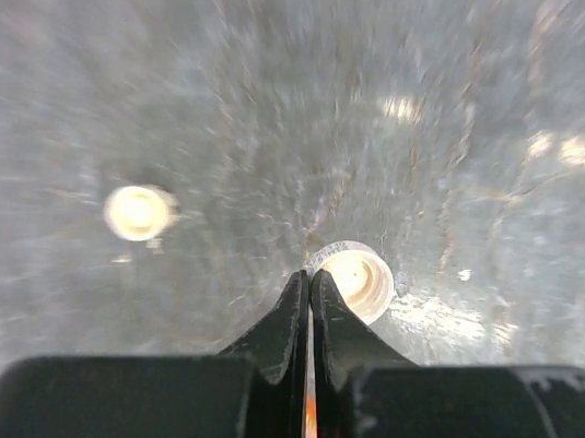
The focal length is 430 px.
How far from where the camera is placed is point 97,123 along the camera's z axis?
0.914 feet

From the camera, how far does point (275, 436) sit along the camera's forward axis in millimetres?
54

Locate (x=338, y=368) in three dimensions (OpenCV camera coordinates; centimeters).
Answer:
(0.8, 2.5, 7.0)

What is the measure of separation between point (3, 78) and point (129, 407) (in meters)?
0.32

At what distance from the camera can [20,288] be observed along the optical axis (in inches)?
11.89

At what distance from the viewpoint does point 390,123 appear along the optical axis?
0.26 metres

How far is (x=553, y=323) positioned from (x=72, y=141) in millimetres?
334

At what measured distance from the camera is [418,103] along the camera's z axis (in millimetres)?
256

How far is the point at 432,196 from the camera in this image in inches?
10.38

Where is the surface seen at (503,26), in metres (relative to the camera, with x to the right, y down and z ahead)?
(0.124, -0.113, 0.245)

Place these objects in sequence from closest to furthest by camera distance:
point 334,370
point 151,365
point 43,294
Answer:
point 151,365, point 334,370, point 43,294

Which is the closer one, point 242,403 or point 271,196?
point 242,403

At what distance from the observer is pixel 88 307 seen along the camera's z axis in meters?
0.30

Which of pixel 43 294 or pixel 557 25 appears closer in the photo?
pixel 557 25

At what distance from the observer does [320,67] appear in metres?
0.26

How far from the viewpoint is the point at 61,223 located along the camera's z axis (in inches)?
11.47

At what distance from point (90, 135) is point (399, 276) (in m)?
0.22

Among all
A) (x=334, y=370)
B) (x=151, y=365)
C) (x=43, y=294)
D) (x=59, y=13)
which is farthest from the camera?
(x=43, y=294)

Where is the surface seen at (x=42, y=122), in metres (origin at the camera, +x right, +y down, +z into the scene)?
(-0.160, -0.062, 0.282)

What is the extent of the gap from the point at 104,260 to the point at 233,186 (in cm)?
10.2

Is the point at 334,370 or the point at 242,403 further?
the point at 334,370

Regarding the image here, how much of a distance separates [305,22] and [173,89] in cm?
9.0
